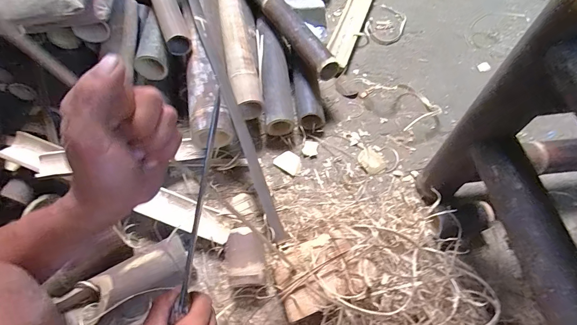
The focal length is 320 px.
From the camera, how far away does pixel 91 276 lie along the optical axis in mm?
552

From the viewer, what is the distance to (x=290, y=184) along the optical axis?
26.75 inches

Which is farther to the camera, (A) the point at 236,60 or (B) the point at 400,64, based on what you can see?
(B) the point at 400,64

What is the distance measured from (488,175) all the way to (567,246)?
11.9cm

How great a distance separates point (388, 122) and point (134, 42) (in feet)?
1.974

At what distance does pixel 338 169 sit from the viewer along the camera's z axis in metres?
0.689

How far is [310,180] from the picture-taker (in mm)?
682

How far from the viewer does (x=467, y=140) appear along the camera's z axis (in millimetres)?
472

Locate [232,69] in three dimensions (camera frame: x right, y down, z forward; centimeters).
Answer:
(-12.2, -20.3, 69.5)

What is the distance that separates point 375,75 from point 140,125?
698mm

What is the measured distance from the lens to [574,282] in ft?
1.142

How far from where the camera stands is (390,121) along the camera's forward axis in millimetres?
753

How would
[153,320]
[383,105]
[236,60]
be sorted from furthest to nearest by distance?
[383,105], [236,60], [153,320]

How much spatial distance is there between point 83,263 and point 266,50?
583 mm

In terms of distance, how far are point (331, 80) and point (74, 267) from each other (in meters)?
0.652

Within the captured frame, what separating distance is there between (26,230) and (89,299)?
378mm

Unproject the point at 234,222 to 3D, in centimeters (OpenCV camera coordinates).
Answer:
(-10.7, 11.7, 62.6)

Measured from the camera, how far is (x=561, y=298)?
0.352 meters

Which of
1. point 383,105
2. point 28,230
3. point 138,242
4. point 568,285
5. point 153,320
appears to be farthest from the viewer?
point 383,105

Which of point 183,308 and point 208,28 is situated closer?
point 183,308

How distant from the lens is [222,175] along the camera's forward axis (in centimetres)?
67.3

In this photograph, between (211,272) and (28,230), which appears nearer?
(28,230)

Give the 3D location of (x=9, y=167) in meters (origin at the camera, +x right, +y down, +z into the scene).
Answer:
(-0.549, 0.009, 0.629)
